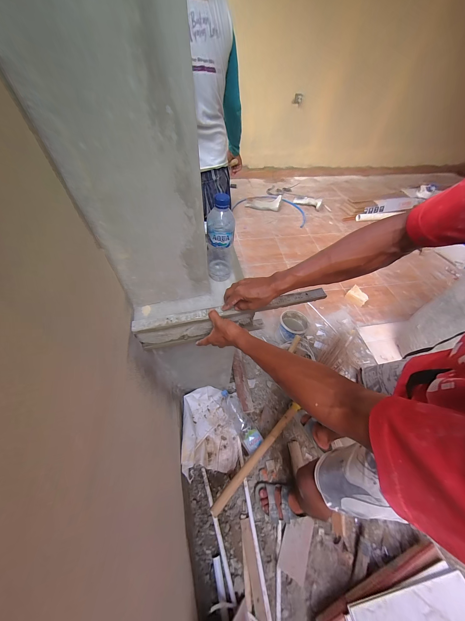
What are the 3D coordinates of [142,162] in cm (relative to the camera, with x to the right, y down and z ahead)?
(-13.2, -21.6, 29.5)

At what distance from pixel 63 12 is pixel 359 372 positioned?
149.2 cm

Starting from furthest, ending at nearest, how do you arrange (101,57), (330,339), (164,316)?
(330,339) → (164,316) → (101,57)

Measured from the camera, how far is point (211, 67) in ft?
2.459

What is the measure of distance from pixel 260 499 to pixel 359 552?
0.379 metres

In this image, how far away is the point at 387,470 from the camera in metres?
0.204

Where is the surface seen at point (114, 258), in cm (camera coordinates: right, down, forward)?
(-23.6, -10.5, 40.5)

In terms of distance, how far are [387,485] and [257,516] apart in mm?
869

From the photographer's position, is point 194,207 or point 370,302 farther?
point 370,302

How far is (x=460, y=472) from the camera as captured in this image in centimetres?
14.7

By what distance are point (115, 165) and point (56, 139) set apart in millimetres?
66

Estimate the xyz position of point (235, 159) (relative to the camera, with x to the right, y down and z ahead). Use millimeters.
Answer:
(16, -919, 1226)

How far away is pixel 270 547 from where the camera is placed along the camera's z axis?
74.4cm

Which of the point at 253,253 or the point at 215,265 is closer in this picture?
the point at 215,265

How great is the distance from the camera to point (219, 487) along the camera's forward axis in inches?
33.24

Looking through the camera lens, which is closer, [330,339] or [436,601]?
[436,601]

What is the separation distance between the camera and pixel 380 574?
0.673 metres

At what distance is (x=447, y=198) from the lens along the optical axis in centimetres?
27.2

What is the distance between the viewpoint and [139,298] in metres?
0.503

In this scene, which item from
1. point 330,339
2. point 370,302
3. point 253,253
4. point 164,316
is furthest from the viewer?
point 253,253

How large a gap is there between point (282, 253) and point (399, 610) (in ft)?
6.241

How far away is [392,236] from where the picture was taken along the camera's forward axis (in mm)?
335

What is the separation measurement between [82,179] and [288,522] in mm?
1169
